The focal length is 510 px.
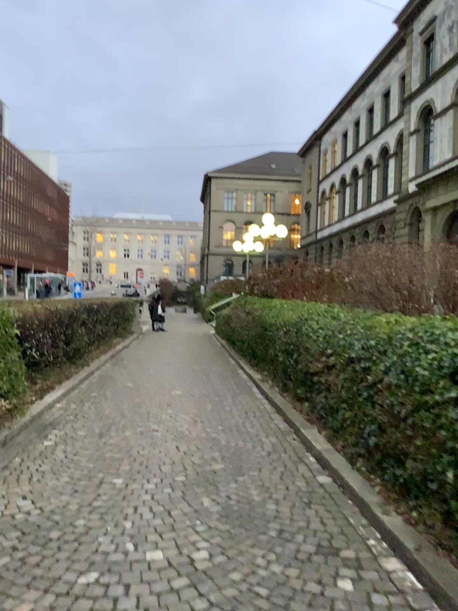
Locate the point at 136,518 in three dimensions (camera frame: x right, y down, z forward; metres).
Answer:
(-0.59, 1.41, 3.25)

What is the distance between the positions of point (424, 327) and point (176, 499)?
2.41 metres

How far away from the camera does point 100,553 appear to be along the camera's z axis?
2.81 metres

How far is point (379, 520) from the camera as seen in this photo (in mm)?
3174

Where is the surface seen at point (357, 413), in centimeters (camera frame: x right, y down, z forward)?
(112, 99, 437)

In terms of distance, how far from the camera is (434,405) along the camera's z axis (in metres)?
3.27

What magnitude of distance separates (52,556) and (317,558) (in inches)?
57.7

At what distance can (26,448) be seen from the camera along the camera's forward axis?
15.5 ft

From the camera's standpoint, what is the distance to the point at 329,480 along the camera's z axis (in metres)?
4.00

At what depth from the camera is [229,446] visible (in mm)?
4797

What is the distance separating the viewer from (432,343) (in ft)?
12.3

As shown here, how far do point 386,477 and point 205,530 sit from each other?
4.45ft

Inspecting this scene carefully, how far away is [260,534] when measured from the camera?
3059 mm

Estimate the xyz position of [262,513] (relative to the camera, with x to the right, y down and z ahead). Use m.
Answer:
(0.23, 1.43, 3.36)

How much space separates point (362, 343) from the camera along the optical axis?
15.2ft
